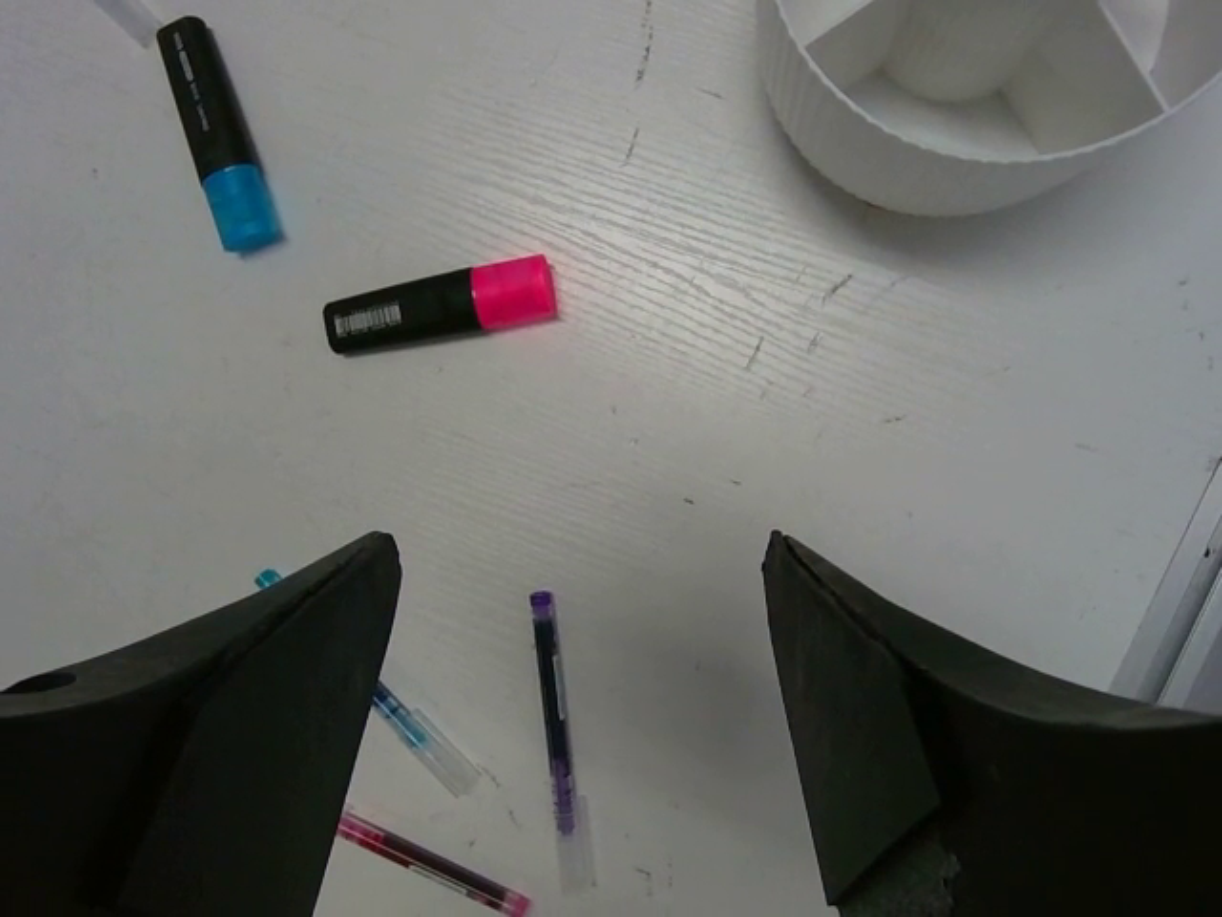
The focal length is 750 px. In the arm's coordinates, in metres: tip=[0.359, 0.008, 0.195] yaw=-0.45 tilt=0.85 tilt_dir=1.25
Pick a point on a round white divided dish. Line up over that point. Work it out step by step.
Round white divided dish: pixel (936, 106)
Where the gripper would land: (658, 489)
Offset right in the picture ≈ 0.107 m
Offset up in the picture ≈ 0.148 m
Picture right, in the arm's axes = (cos(yaw), sin(yaw)) = (cos(-0.45), sin(-0.45)) = (0.900, -0.435)
Picture up, in the arm's axes = (-sin(yaw), cos(yaw)) = (0.435, 0.900)
Move = offset right · picture right + offset up · picture up = 0.107 · (0.900, -0.435) + 0.148 · (0.435, 0.900) = (0.161, 0.087) m
Goal = tip + move = (0.359, 0.008) + (0.161, 0.087) = (0.520, 0.095) m
Length of the move = √(0.161² + 0.087²) = 0.183 m
Lined up before the move (within 0.02 m)? 0.183 ≥ 0.02, so no
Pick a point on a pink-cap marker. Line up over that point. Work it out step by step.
Pink-cap marker: pixel (493, 297)
Where the gripper would land: (658, 489)
Offset right in the picture ≈ -0.070 m
Offset up in the picture ≈ 0.082 m
Picture right, in the arm's axes = (cos(yaw), sin(yaw)) = (cos(-0.45), sin(-0.45)) = (0.900, -0.435)
Picture up, in the arm's axes = (-sin(yaw), cos(yaw)) = (0.435, 0.900)
Move = offset right · picture right + offset up · picture up = -0.070 · (0.900, -0.435) + 0.082 · (0.435, 0.900) = (-0.027, 0.104) m
Goal = tip + move = (0.359, 0.008) + (-0.027, 0.104) = (0.332, 0.112) m
Length of the move = √((-0.027)² + 0.104²) = 0.107 m
Lined up before the move (within 0.02 m)? 0.107 ≥ 0.02, so no
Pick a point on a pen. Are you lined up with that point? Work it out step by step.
Pen: pixel (354, 830)
Where the gripper would land: (658, 489)
Offset right in the picture ≈ -0.149 m
Offset up in the picture ≈ -0.171 m
Picture right, in the arm's axes = (cos(yaw), sin(yaw)) = (cos(-0.45), sin(-0.45)) = (0.900, -0.435)
Picture up, in the arm's axes = (-sin(yaw), cos(yaw)) = (0.435, 0.900)
Move = offset right · picture right + offset up · picture up = -0.149 · (0.900, -0.435) + (-0.171) · (0.435, 0.900) = (-0.208, -0.089) m
Goal = tip + move = (0.359, 0.008) + (-0.208, -0.089) = (0.151, -0.081) m
Length of the move = √((-0.208)² + (-0.089)²) = 0.226 m
Lined up (within 0.02 m)? 0.226 ≥ 0.02, so no
